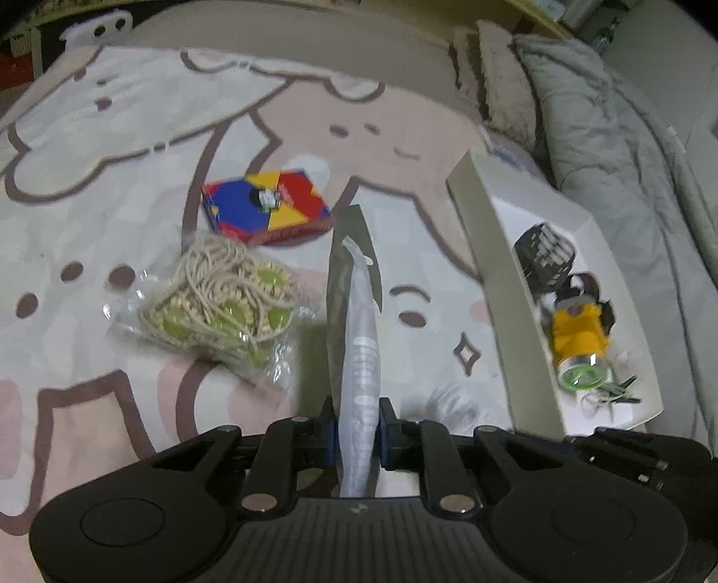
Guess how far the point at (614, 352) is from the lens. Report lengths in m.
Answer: Around 0.322 metres.
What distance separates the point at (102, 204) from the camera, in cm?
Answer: Around 19.0 centimetres.
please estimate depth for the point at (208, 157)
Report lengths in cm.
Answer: Around 24.6 centimetres.
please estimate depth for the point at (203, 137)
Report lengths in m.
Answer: Around 0.252 metres.
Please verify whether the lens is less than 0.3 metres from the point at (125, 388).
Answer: Yes.
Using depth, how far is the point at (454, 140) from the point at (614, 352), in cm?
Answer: Around 35.2 centimetres.
